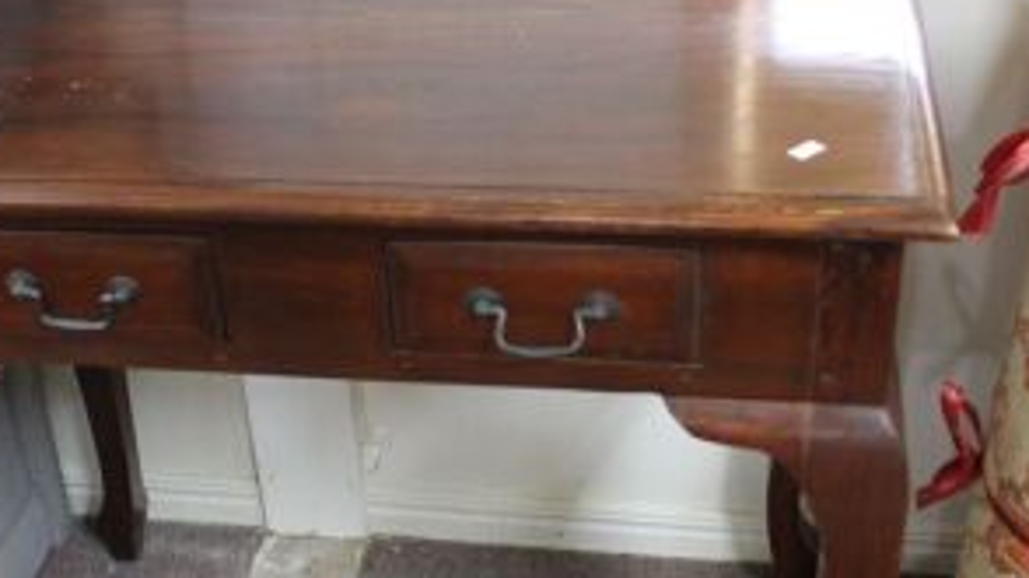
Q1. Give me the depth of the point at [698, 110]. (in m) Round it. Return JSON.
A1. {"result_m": 2.1}

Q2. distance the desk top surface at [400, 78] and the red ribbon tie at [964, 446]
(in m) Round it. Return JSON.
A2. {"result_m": 0.6}

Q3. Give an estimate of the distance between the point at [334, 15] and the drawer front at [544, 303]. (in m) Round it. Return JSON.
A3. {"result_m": 0.4}

